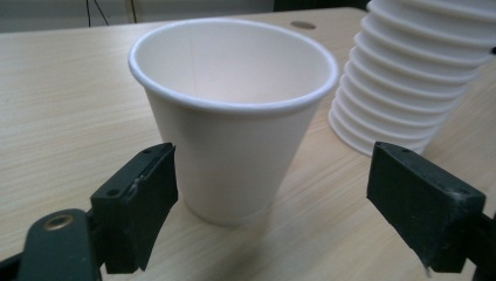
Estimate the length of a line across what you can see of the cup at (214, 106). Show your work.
Physical size ≈ 7.8 cm
Endpoints: (129, 60), (296, 150)
Size in the image = √((296 - 129)² + (150 - 60)²) = 190 px
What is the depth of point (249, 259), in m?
0.137
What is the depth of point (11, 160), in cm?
17.3
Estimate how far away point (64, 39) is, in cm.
32.3
